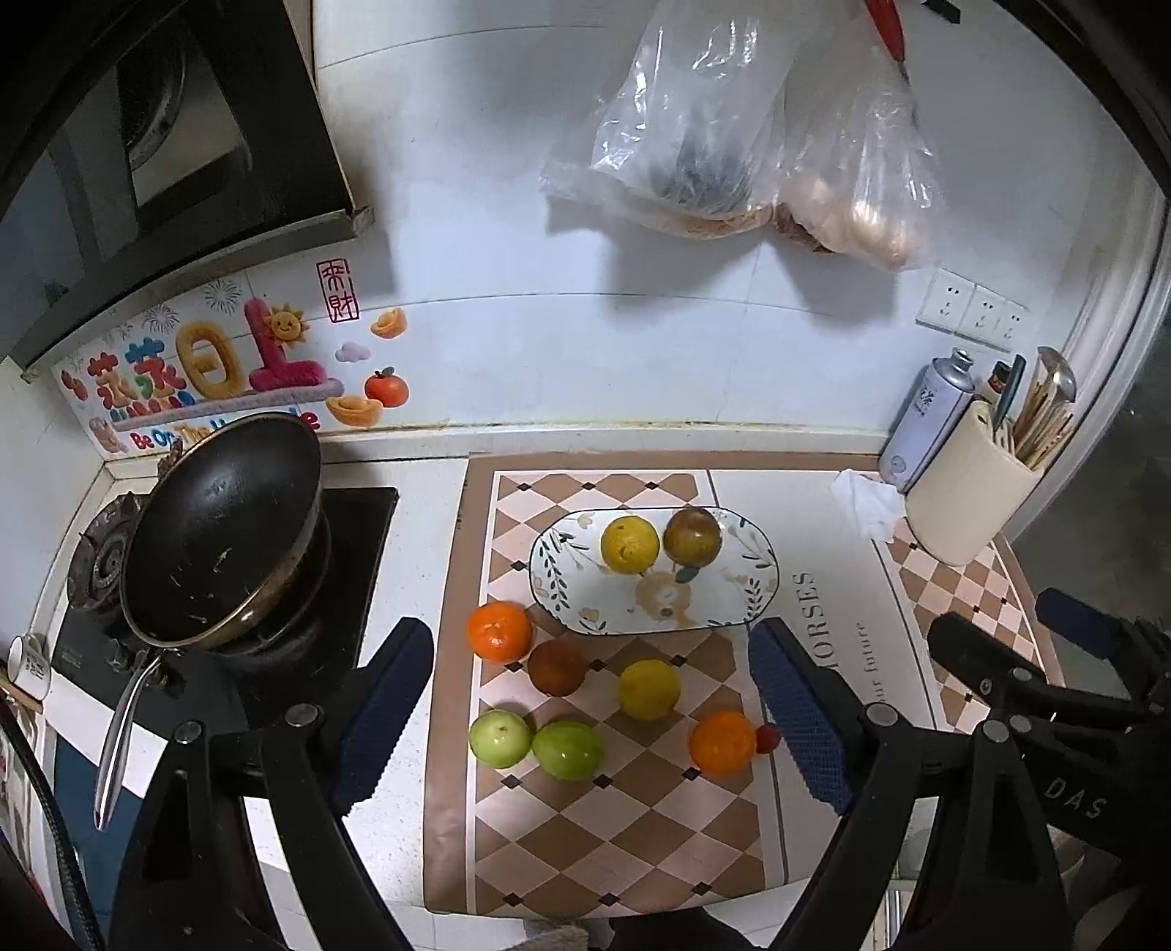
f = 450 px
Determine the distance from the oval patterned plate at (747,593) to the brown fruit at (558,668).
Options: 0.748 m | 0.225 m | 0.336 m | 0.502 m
0.225 m
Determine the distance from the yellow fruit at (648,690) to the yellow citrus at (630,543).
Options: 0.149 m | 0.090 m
0.149 m
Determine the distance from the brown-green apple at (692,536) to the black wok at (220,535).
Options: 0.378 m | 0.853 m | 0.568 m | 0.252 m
0.568 m
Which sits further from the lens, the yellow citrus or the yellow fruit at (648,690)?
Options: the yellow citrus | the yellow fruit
the yellow citrus
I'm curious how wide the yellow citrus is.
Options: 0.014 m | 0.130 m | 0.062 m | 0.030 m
0.062 m
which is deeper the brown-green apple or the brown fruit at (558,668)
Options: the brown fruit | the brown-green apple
the brown-green apple
